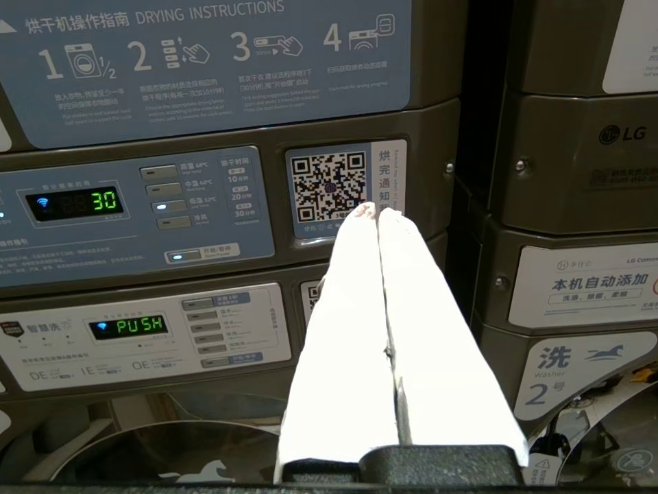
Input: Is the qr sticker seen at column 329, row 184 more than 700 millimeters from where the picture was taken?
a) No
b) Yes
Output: a)
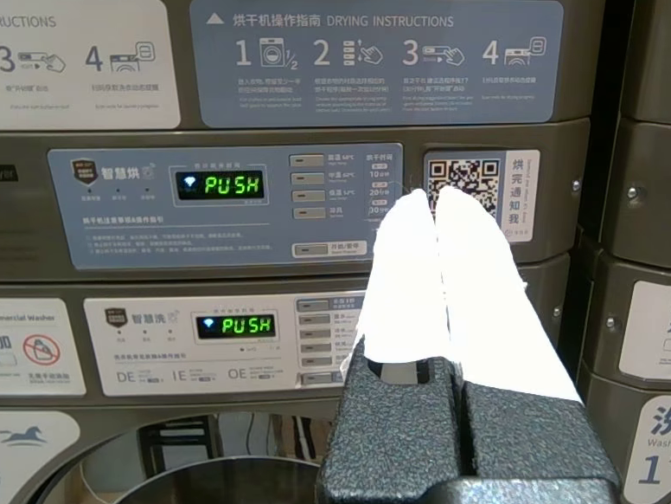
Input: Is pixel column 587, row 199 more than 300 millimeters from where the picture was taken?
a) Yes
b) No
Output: a)
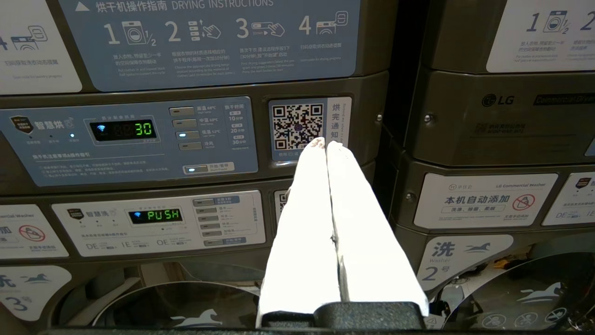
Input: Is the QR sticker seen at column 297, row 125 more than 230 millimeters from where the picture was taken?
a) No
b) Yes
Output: b)
